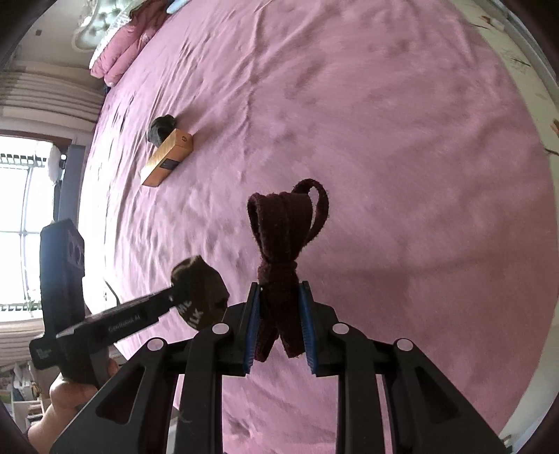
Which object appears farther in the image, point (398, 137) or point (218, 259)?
point (218, 259)

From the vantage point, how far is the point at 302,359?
193mm

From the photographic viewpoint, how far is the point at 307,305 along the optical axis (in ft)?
0.296

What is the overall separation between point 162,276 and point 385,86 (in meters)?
0.411

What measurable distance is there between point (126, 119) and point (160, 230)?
1.783 ft

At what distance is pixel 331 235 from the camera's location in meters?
0.187

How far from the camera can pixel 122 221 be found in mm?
441

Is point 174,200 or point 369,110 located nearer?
point 369,110

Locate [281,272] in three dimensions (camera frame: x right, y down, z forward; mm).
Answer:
(2, 20, 111)

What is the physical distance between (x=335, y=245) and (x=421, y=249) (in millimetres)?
76

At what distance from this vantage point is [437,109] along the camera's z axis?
133 mm

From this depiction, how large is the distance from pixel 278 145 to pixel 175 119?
0.262m

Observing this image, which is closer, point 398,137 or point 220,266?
point 398,137

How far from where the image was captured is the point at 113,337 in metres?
0.095

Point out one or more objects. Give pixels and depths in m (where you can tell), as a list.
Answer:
- box (167, 157): 0.287 m
- window (21, 227)
- grey sock (161, 127): 0.298 m
- bundled dark maroon strap (283, 244): 0.110 m

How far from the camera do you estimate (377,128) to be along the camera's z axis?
16.5cm

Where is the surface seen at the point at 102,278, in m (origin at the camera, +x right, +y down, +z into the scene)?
(-0.630, 0.158, 0.567)

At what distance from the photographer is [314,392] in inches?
7.18
